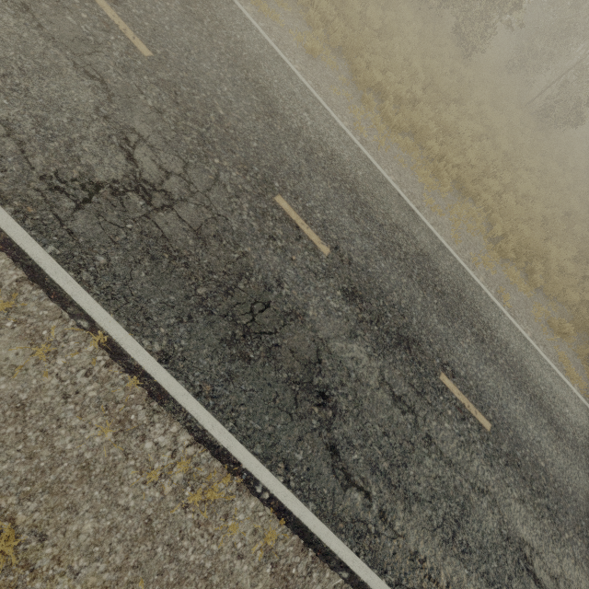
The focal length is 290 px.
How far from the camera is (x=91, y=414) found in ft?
11.9

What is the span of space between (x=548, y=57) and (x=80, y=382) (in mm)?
24229

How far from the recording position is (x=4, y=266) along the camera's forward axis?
3.68 meters

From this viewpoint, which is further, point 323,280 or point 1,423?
point 323,280

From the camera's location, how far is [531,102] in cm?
1662

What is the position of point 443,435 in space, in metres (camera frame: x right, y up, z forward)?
(2.86, -2.72, 5.67)

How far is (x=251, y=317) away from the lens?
473 cm

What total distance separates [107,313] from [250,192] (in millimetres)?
3160

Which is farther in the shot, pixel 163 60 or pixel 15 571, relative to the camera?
pixel 163 60

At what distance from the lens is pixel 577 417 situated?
8148 mm

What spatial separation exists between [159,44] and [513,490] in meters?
11.4

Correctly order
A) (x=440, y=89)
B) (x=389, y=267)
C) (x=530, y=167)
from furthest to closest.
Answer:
1. (x=530, y=167)
2. (x=440, y=89)
3. (x=389, y=267)

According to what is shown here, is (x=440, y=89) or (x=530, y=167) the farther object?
(x=530, y=167)

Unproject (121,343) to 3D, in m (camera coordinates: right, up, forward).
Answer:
(-2.28, -0.65, 3.88)

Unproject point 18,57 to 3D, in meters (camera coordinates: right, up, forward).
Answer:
(-4.14, 3.56, 4.43)

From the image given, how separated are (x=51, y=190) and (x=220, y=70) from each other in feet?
14.3

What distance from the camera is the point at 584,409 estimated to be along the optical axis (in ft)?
28.0

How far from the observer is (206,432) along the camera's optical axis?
400 cm

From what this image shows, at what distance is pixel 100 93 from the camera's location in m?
4.81

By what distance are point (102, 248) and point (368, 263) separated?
4807 mm

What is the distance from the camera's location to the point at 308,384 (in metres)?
4.80

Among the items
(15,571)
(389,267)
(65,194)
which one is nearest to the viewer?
(15,571)

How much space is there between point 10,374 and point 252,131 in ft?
18.4
